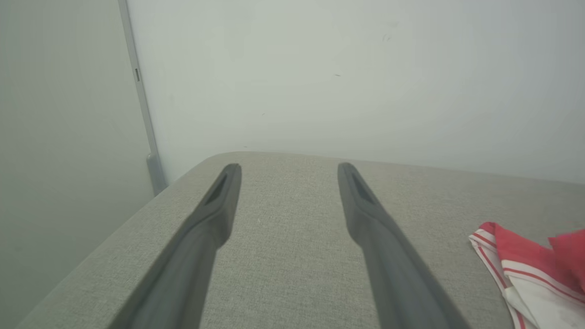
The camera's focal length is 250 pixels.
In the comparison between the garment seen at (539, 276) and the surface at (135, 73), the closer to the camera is the garment seen at (539, 276).
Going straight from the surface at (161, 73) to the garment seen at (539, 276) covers ninety centimetres.
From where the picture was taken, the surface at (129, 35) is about sixty-seven centimetres away.
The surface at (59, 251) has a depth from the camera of fifty-nine centimetres.
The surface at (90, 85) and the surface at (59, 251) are forty-one centimetres apart.
